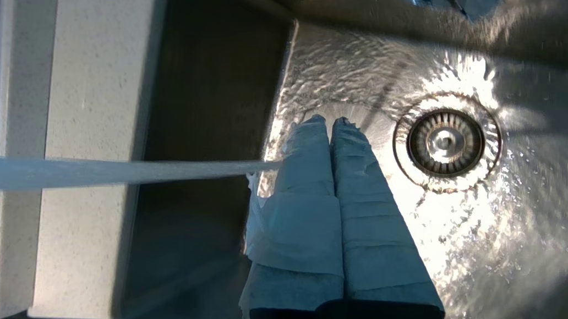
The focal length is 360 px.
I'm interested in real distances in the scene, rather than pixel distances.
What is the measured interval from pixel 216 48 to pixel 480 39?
0.905 ft

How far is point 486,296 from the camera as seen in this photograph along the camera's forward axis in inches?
15.57

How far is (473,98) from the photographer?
1.278ft

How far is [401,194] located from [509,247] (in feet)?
0.417

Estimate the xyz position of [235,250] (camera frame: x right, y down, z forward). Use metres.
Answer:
(-0.076, 0.142, 0.560)

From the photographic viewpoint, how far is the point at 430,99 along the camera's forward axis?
0.412 meters

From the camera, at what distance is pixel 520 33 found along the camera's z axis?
29.7 cm

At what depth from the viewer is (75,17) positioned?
0.375m

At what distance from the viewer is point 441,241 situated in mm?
417

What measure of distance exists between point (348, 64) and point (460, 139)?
16.5 cm

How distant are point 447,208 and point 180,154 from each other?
0.316 m

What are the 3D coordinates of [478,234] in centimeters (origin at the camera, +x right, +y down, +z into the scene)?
(22.1, 8.6, 39.8)

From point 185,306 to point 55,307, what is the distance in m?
0.161

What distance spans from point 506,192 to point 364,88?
0.661 feet

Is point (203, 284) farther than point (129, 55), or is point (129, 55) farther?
point (203, 284)

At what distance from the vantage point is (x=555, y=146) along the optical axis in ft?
1.168

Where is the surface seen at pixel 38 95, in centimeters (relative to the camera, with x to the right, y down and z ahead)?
(-27.9, -7.2, 40.6)

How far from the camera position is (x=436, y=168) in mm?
417

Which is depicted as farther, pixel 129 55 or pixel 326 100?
pixel 326 100

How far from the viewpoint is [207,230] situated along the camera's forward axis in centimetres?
49.5
